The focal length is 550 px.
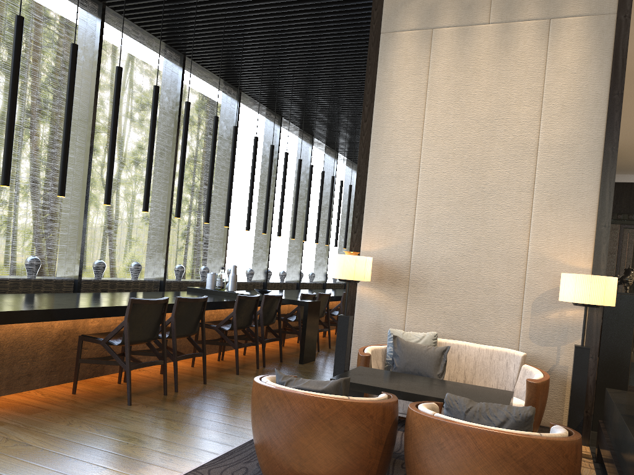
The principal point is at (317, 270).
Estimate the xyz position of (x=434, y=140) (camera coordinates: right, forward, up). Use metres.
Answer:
(1.03, 4.80, 1.13)

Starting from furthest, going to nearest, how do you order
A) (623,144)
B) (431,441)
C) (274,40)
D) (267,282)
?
1. (623,144)
2. (267,282)
3. (274,40)
4. (431,441)

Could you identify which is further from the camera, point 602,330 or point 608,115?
point 602,330

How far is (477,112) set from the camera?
4.67m

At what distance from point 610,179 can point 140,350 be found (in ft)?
13.8

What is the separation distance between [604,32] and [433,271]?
2.30 metres

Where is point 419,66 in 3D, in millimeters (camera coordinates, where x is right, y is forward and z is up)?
(912, 4876, 1812)

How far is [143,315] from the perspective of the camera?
4376 mm

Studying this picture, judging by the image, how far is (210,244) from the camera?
28.6 feet

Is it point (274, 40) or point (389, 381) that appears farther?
point (274, 40)

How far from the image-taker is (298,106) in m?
9.64

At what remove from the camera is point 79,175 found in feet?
20.6

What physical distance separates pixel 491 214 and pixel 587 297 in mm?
1076

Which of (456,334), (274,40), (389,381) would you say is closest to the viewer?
(389,381)

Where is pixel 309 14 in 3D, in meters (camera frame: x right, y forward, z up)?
(-0.08, 6.05, 2.82)

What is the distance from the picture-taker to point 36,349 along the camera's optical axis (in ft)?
14.4

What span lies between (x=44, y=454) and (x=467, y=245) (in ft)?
11.4

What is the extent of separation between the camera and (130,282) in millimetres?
7122

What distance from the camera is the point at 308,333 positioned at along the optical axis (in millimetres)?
6662

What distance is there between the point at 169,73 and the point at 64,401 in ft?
16.9

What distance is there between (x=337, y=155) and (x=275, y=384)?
10.9 metres

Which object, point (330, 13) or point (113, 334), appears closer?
point (113, 334)

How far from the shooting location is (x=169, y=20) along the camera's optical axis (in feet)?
21.5
